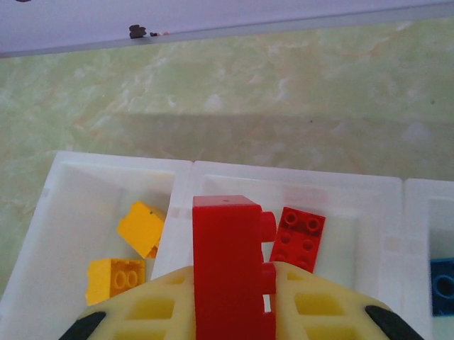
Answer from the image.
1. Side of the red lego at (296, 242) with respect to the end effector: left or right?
right
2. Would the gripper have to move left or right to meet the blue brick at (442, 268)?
right
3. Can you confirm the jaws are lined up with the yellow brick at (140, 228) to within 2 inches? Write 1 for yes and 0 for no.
0
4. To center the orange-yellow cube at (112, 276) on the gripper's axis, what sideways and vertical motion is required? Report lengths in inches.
left by 3.5; down by 3.4
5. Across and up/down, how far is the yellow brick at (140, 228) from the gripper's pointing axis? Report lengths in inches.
left by 2.9; down by 2.6
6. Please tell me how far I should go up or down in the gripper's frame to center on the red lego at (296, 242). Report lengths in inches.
down by 2.4
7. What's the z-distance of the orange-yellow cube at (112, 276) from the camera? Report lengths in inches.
8.1
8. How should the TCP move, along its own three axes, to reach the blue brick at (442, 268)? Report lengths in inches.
right by 5.2; down by 2.2; forward by 2.4
